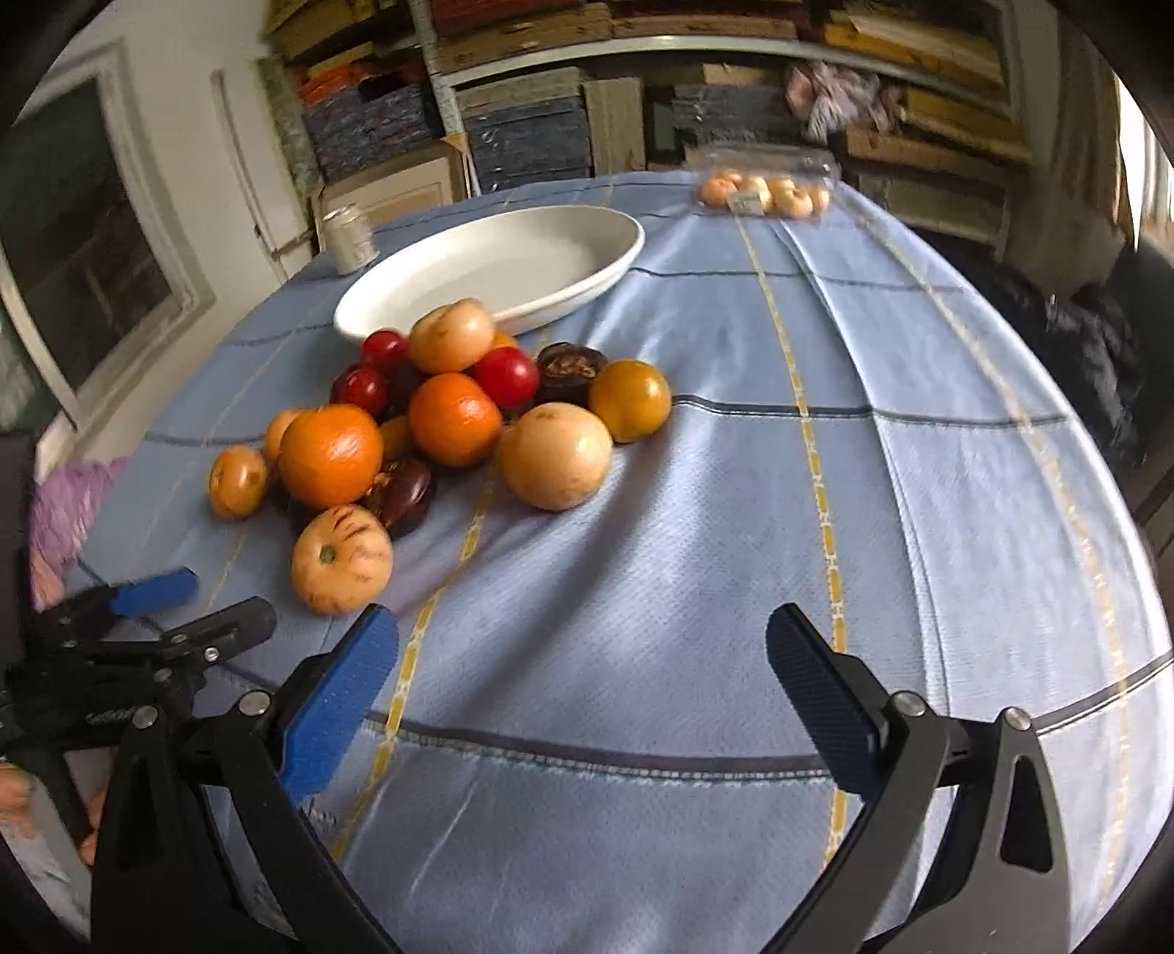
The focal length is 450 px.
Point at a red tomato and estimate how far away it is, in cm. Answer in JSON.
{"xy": [507, 376], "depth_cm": 20.4}
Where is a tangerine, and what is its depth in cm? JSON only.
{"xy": [454, 422], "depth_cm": 19.3}
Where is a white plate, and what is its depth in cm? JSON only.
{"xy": [532, 263], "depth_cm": 36.9}
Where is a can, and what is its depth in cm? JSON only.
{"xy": [348, 230], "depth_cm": 45.4}
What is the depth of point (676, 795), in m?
0.11
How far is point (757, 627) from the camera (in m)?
0.14
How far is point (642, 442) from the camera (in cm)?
20.7
